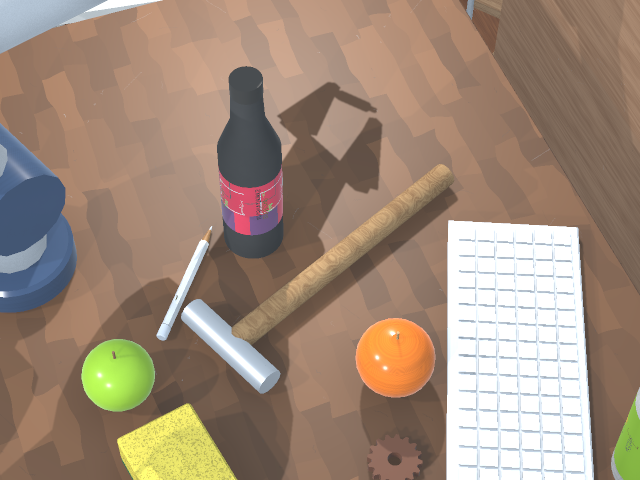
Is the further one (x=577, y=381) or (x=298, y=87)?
(x=298, y=87)

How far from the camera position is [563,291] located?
4.312 ft

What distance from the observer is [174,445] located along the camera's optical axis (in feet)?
3.900

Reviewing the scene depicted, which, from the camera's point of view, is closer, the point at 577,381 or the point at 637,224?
the point at 577,381

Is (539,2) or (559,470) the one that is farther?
(539,2)

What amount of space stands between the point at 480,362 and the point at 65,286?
1.340 feet

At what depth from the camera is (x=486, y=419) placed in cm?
123.2

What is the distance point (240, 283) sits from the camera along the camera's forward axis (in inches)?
52.63

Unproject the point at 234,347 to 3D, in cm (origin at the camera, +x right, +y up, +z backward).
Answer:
(-7.9, -10.0, -126.3)

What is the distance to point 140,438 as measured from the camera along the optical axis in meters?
1.192

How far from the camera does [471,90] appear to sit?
4.880 ft

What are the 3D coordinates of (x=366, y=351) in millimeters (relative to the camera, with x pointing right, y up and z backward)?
(42, -101, -1227)

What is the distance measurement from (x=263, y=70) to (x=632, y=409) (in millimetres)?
584

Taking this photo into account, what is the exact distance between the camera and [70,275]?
1.329 m

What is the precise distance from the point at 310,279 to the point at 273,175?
0.375 ft

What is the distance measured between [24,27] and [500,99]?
0.583 metres

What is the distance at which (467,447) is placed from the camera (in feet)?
4.000
